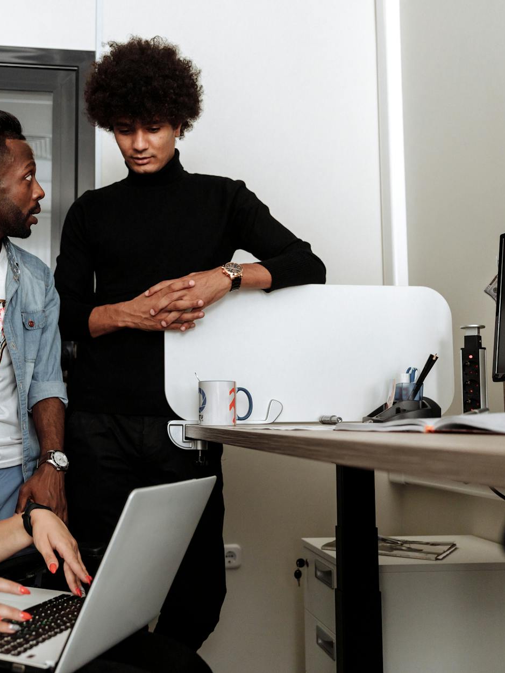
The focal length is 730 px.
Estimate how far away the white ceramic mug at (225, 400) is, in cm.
163.8
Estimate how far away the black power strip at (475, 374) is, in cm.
155.0
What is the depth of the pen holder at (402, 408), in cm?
140.8
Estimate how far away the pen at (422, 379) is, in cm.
158.1
